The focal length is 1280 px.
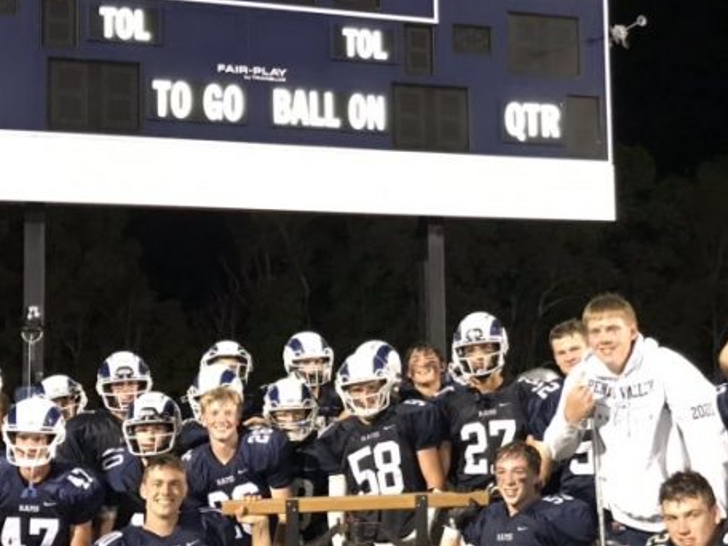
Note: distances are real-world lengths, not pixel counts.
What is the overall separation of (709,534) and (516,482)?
47.6 inches

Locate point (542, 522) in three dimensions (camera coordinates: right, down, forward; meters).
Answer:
(0.83, 1.16, 5.89)

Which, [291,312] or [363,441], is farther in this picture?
[291,312]

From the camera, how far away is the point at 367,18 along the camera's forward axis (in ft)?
47.9

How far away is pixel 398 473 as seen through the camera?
712cm

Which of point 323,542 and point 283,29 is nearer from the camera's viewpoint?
point 323,542

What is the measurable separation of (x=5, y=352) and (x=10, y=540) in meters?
42.4

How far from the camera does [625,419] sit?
5954mm

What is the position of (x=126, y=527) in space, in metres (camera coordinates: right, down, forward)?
(-1.13, 1.22, 6.24)

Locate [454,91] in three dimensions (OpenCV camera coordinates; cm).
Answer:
(105, -209, 1487)

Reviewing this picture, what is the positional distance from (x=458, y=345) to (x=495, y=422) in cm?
53

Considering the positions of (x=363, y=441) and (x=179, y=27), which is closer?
(x=363, y=441)

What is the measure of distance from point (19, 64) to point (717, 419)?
988cm

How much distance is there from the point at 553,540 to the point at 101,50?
9479 mm

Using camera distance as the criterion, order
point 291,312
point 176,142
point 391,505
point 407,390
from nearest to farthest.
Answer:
point 391,505 → point 407,390 → point 176,142 → point 291,312

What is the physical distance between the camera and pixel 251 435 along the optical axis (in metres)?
7.06

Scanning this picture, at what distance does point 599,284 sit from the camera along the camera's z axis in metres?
45.9

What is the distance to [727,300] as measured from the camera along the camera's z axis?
48.9 meters

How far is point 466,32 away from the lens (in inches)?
588

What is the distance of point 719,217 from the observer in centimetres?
4992

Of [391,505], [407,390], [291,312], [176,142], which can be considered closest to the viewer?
[391,505]

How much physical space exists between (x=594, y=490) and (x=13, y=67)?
356 inches

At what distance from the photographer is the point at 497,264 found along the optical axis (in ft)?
149
